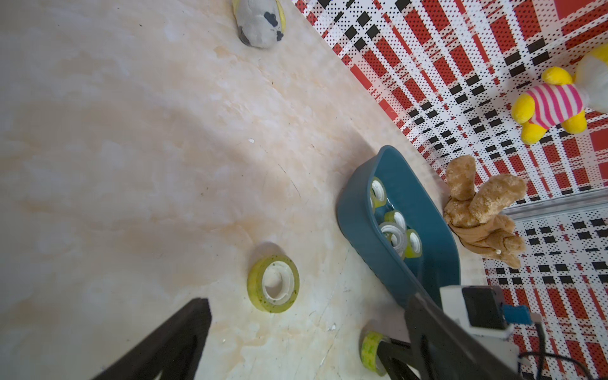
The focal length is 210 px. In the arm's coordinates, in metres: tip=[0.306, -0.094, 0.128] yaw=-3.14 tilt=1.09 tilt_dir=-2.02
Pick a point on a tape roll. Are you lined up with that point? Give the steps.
Tape roll: at (273, 280)
Going straight down, the gripper lands at: (215, 304)
Gap right in the picture ≈ 0.054 m
Gap up in the picture ≈ 0.020 m
Picture right, in the arm's axes = (cos(yaw), sin(yaw)) = (cos(-3.14), sin(-3.14)) = (-1.000, -0.002)
Picture up, in the arm's axes = (-sin(yaw), cos(yaw)) = (0.002, -1.000)
Move = gap right · picture right + gap up · picture up = 0.054 · (-1.000, -0.002) + 0.020 · (0.002, -1.000) = (-0.054, -0.020) m
Goal = tip + move = (0.306, -0.094) + (-0.054, -0.020) = (0.252, -0.114) m
Distance to move = √((-0.054)² + (-0.020)²) = 0.058 m
Lined up (within 0.02 m)? 0.058 ≥ 0.02, so no
